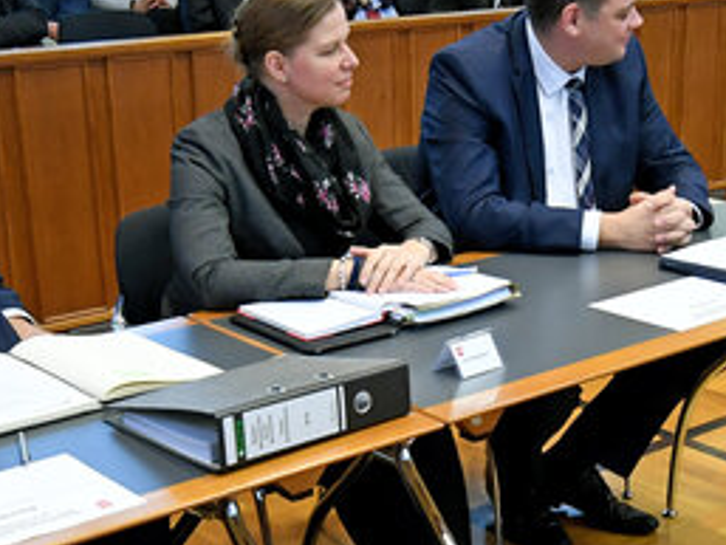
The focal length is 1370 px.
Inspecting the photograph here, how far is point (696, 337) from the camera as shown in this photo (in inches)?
85.4

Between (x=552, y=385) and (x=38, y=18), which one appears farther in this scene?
(x=38, y=18)

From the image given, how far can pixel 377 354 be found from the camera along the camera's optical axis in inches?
81.4

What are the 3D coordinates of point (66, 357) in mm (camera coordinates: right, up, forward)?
(-439, -125, 1999)

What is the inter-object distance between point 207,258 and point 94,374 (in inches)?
20.5

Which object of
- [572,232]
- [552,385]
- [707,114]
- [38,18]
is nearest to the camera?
[552,385]

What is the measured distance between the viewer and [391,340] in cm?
215

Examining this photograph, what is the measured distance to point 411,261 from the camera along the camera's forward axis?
2.33 m

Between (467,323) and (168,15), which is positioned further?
(168,15)

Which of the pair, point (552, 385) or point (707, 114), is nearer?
point (552, 385)

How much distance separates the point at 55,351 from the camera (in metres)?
2.03

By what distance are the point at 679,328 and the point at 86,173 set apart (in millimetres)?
2711

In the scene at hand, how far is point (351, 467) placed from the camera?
1973 millimetres

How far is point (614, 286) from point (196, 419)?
39.8 inches

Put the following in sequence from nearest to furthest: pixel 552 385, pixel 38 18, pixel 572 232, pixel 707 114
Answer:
pixel 552 385 → pixel 572 232 → pixel 38 18 → pixel 707 114

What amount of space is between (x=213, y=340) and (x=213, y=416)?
55cm

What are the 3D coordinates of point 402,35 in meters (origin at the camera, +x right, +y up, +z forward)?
(0.14, 0.86, 5.15)

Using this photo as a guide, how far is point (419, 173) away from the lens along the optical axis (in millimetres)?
3004

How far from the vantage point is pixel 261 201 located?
2533mm

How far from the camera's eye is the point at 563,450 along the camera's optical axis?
303 centimetres

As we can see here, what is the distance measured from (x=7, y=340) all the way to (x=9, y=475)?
2.61 ft

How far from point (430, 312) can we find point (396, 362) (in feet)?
1.31

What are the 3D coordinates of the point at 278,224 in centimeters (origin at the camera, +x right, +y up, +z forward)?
(-16, 9, 254)
